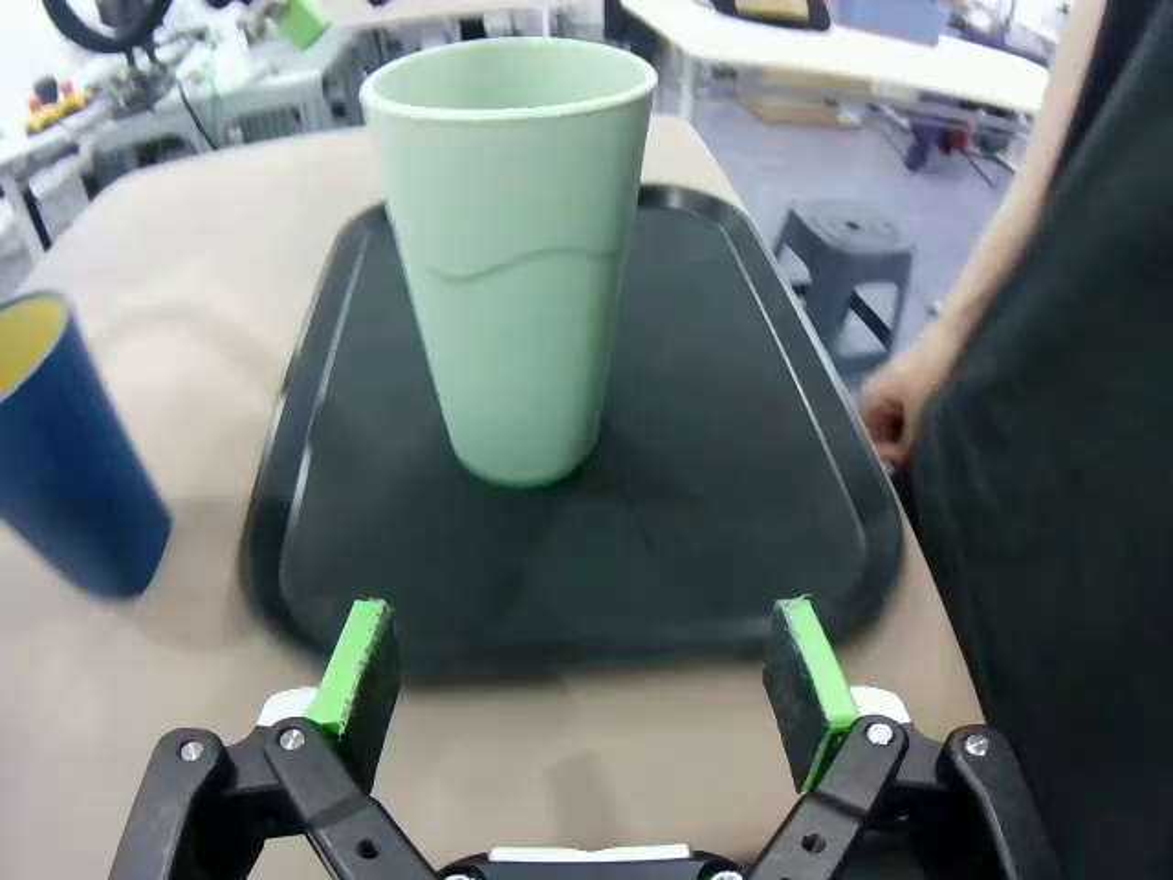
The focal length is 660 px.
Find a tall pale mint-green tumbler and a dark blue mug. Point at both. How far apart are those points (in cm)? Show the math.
Tall pale mint-green tumbler: at (510, 253), depth ≈ 18.2 cm
Dark blue mug: at (65, 468), depth ≈ 17.8 cm
Difference in the image plane ≈ 17.0 cm
Depth difference = 18.2 - 17.8 = 0.4 cm
Distance = √(difference in the image plane² + depth difference²) = √(17.0² + 0.4²) = 17.0 cm
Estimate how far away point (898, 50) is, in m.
1.002
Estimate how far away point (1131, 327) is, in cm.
17.4
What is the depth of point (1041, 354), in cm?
22.7
